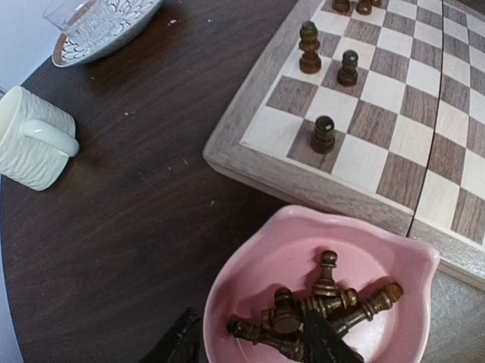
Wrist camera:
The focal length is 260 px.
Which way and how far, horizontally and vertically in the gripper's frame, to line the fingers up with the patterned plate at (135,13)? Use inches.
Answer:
left 6.7, up 7.9
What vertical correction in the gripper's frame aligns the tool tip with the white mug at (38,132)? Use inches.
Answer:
up 2.5
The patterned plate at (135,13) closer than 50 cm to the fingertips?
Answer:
Yep
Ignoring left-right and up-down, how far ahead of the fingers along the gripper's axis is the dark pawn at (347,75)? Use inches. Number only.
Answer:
4.4
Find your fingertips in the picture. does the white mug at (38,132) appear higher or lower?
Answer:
Higher
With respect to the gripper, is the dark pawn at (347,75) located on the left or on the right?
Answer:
right
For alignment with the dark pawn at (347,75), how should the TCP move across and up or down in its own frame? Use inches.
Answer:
right 2.6, up 3.7
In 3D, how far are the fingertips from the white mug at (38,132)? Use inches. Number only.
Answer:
8.9
